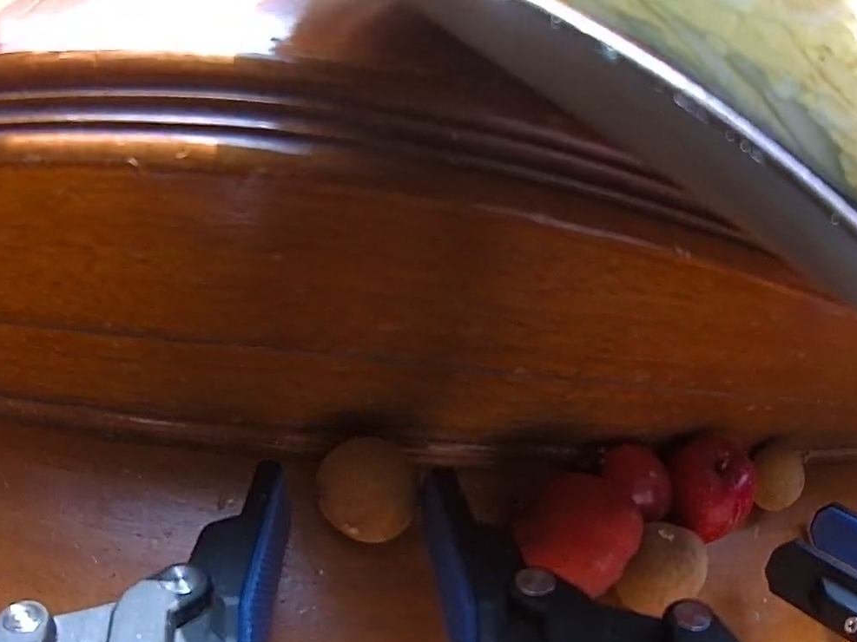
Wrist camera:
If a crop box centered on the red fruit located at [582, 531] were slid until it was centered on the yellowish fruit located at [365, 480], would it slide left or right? left
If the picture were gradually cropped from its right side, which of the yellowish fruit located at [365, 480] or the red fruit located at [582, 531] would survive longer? the yellowish fruit
